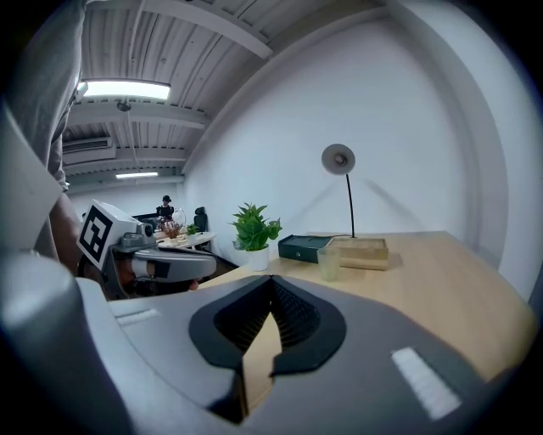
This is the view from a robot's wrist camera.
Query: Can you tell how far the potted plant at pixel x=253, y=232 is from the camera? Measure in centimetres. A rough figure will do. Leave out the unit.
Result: 48
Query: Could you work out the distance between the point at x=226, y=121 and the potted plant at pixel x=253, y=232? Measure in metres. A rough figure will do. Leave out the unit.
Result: 1.93
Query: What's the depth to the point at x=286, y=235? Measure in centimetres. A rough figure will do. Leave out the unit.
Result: 118
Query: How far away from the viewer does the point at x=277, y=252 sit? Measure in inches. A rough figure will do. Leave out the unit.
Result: 27
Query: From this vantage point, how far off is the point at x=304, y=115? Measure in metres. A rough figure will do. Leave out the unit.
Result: 0.87
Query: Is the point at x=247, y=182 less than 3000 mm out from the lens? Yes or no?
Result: yes
